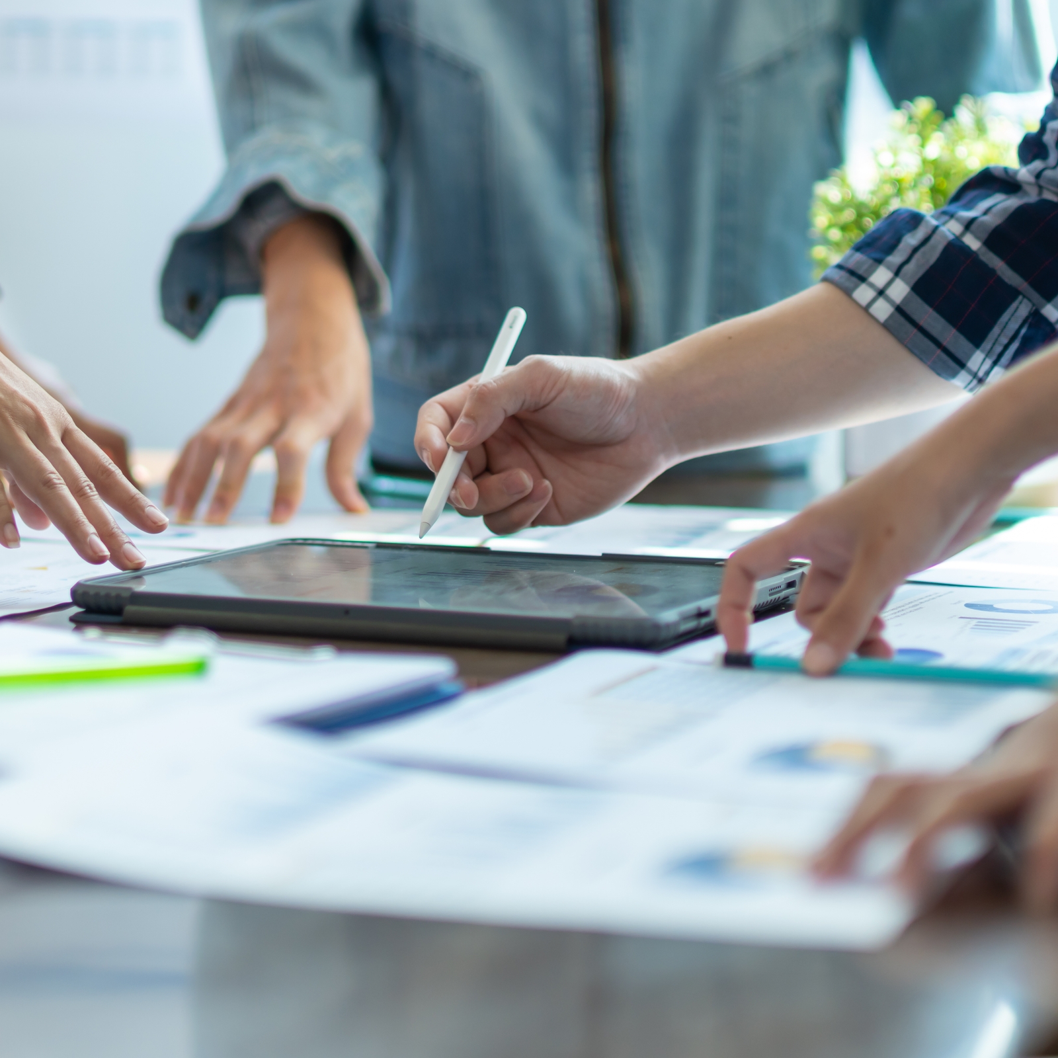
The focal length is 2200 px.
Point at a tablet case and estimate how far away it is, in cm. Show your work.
Position in the image: (414, 617)
Endpoints: (74, 597), (785, 607)
Size in pixels = √((785 - 74)² + (607 - 597)²) = 711 px
Physical size ≈ 28.2 cm
Depth = focal length · physical size / size in pixels = 2200 · 28.2 / 711 = 87.3 cm
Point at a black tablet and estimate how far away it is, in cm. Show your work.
Position in the image: (432, 592)
Endpoints: (77, 587), (793, 597)
Size in pixels = √((793 - 77)² + (597 - 587)²) = 716 px
Physical size ≈ 29.8 cm
Depth = focal length · physical size / size in pixels = 2200 · 29.8 / 716 = 91.6 cm
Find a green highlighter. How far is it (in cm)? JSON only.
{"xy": [41, 673], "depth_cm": 71.5}
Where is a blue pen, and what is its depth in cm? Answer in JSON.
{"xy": [902, 670], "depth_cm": 76.2}
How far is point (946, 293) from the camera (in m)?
1.097
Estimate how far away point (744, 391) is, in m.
1.171
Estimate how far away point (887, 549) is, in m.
0.781
